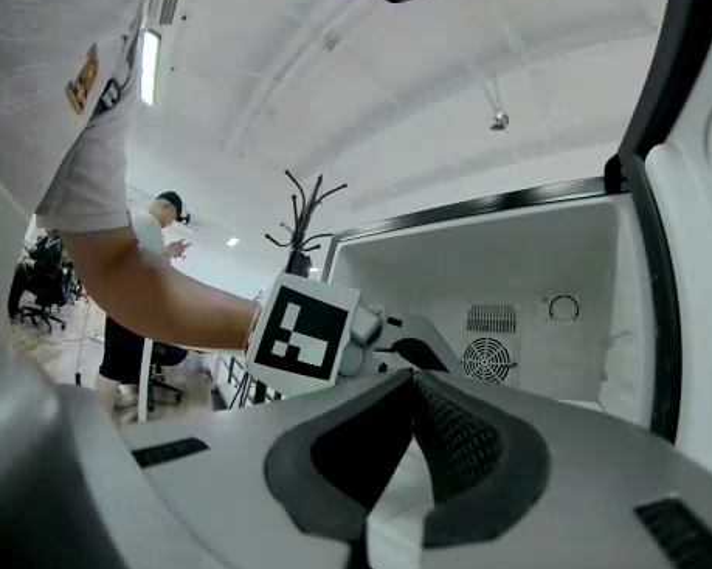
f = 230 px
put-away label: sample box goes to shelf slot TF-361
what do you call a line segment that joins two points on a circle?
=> it's called a chord.
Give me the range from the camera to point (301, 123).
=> 299 cm
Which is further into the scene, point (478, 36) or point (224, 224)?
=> Point (224, 224)
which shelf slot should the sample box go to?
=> TF-361
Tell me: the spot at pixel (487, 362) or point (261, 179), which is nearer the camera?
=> The spot at pixel (487, 362)
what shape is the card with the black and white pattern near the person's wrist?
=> square
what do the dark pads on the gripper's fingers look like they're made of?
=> black rubber or soft plastic
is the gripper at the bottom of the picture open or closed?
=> nearly closed, tips together
